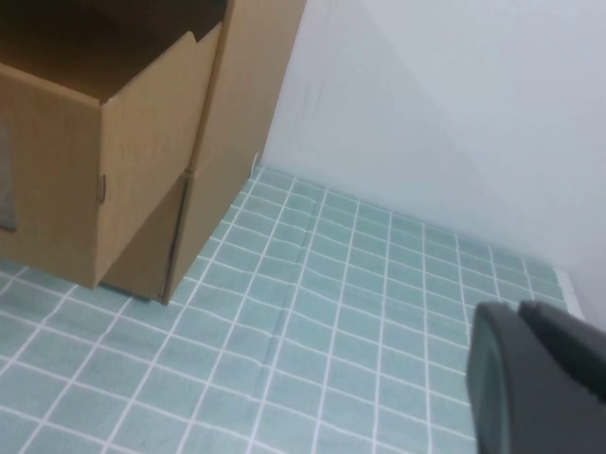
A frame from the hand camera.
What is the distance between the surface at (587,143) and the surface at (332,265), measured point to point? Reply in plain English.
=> The surface at (332,265) lies at a distance from the surface at (587,143) of about 35.4 centimeters.
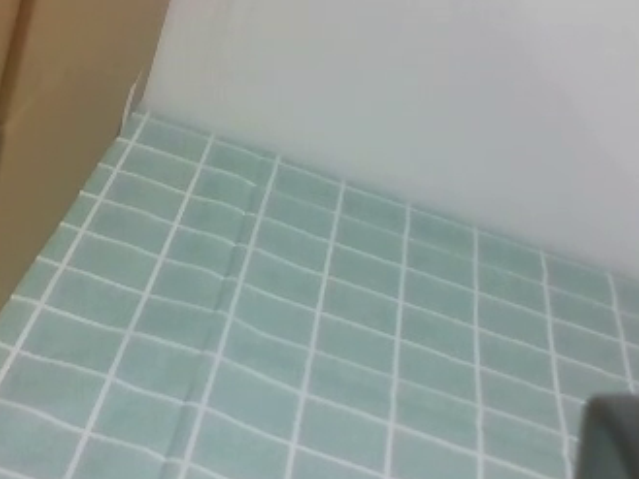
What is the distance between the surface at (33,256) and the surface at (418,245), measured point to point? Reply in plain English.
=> The surface at (418,245) lies at a distance from the surface at (33,256) of about 26.8 centimeters.
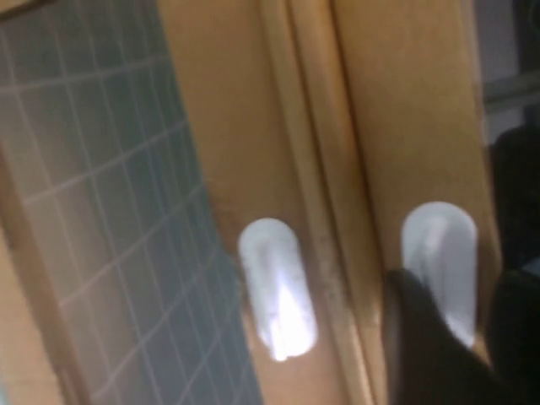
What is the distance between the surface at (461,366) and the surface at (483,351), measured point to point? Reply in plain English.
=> The surface at (483,351) lies at a distance from the surface at (461,366) of about 5.2 centimeters.
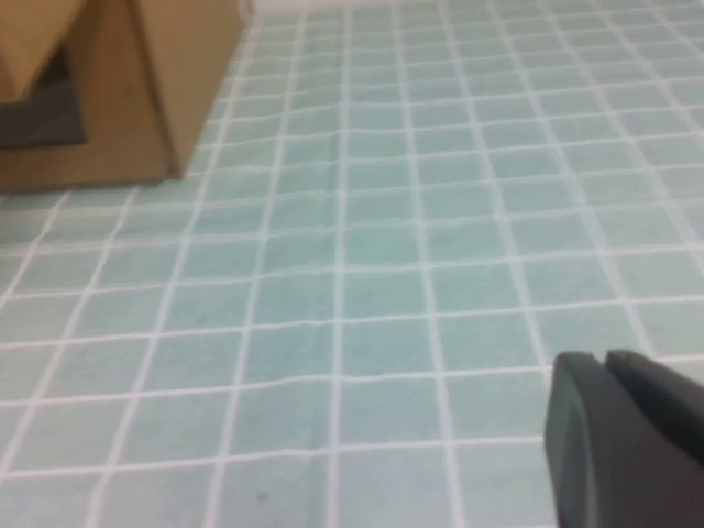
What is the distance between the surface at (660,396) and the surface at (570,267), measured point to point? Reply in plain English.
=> The surface at (570,267) lies at a distance from the surface at (660,396) of about 27.1 centimeters.
